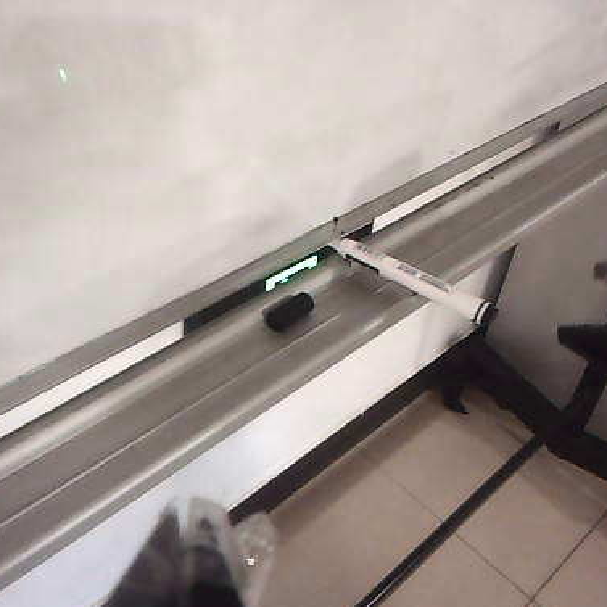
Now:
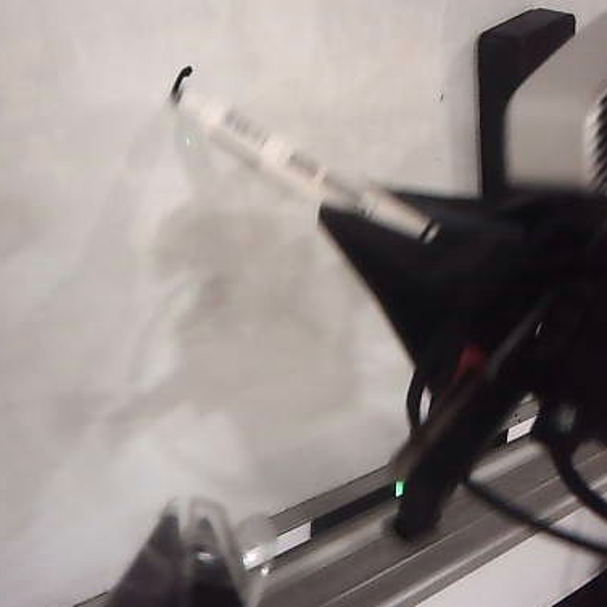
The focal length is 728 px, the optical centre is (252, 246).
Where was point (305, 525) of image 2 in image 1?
[179, 323]
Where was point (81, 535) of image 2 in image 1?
out of view
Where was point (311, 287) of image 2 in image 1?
[170, 45]
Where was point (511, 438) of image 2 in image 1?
[387, 224]
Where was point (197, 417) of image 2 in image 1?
[36, 210]
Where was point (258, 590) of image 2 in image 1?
[127, 394]
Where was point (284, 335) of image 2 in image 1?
[139, 108]
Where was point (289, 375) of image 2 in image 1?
[148, 158]
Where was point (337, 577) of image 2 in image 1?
[211, 373]
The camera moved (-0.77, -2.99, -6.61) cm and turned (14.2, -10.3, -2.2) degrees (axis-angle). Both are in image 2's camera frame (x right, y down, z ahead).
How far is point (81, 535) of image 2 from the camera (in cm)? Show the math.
Match in image 1: out of view, so can't triangulate
Estimated depth ≈ 38.7 cm
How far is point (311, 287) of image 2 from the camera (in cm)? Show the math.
Match in image 1: (170, 45)
Lens distortion: small
Corrected for the turn = (170, 45) rotated by (-14.2, 10.3, 2.2) degrees = (307, 231)
Disparity in y = 231 - 287 = -56 px
Pixels from centre = 231 - 246 = -15 px
Depth = (focal length · move down - pixels from centre · move ahead) / disparity = (728 · (-2.99) - (-15) · (-6.61)) / (-56) = (-2176.72 - 99.15) / (-56) = -2275.87 / (-56) = 40.6 cm
